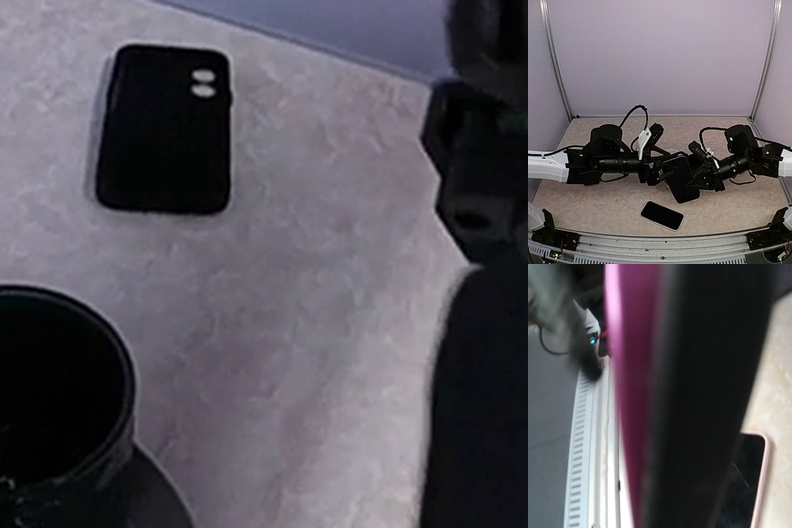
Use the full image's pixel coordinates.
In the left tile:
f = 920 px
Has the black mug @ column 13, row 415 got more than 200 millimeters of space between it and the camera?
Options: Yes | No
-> Yes
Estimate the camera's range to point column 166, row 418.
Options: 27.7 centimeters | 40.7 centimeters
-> 40.7 centimeters
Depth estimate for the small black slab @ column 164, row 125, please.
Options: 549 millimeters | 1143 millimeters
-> 549 millimeters
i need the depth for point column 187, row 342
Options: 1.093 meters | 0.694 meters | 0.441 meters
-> 0.441 meters
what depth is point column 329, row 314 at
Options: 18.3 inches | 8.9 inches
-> 18.3 inches
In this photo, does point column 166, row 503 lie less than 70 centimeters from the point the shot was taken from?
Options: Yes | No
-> Yes
